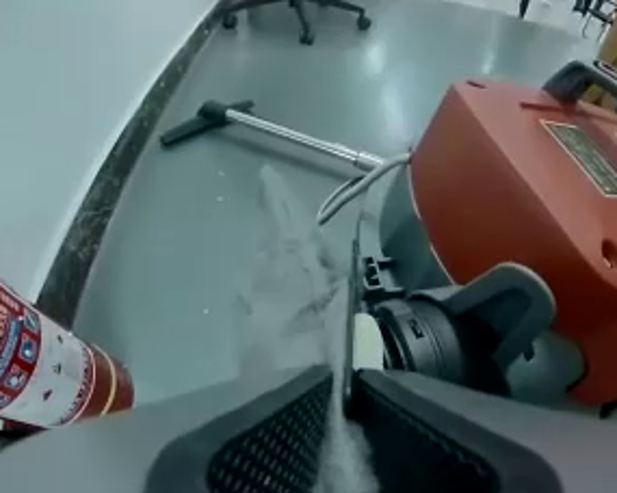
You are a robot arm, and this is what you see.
Question: Tell which is farther away: point (113, 7) or point (589, 366).
Answer: Point (113, 7)

Question: Tell me how much more distant point (193, 180) is than point (180, 310).
Answer: 161 millimetres

Question: How far apart, point to point, are point (563, 325) and point (589, 366)?
Answer: 34 millimetres

Question: Along the viewing direction, how far away is point (563, 325)?
Answer: 114 millimetres

Question: What distance is there between point (180, 310) and point (247, 249)?
Answer: 160 millimetres

Question: Need depth of point (371, 14) from the camera.
Answer: 1506 millimetres

Question: Please tell me the depth of point (247, 249) as seen from the camera.
Answer: 604 millimetres

Question: How far is point (371, 14) from point (193, 180)?
Answer: 1510 millimetres

